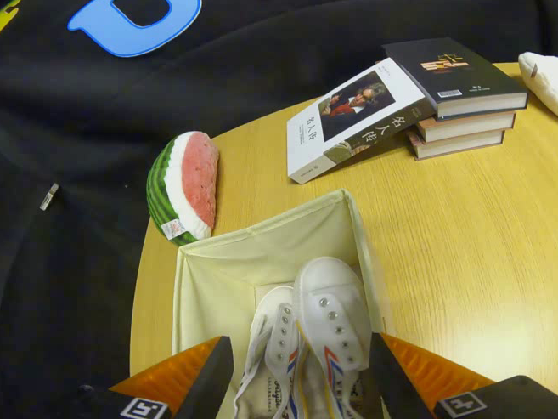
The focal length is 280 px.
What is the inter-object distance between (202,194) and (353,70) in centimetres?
52.9

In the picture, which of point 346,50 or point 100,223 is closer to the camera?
point 346,50

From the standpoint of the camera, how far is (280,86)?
67.1 cm

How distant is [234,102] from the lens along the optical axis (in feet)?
2.29

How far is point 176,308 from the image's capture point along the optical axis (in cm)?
25.7

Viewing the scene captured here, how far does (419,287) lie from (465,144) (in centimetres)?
27.4

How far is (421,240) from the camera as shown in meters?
0.34

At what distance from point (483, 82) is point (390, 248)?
0.34 metres

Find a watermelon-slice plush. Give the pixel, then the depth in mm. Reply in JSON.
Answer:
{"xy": [183, 188], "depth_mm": 484}

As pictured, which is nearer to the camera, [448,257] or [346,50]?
[448,257]

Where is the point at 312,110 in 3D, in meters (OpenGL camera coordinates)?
(0.062, 0.222, -0.512)

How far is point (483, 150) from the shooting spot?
0.36 m

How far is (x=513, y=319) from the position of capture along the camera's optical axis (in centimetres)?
22.2

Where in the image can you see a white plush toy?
(556, 86)

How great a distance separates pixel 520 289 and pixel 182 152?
0.62 meters

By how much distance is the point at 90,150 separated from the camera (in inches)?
28.50

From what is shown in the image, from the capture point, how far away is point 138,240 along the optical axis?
0.90 m

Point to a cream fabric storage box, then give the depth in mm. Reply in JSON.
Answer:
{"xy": [251, 255], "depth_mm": 302}

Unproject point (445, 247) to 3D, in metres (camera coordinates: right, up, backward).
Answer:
(0.221, -0.055, -0.321)
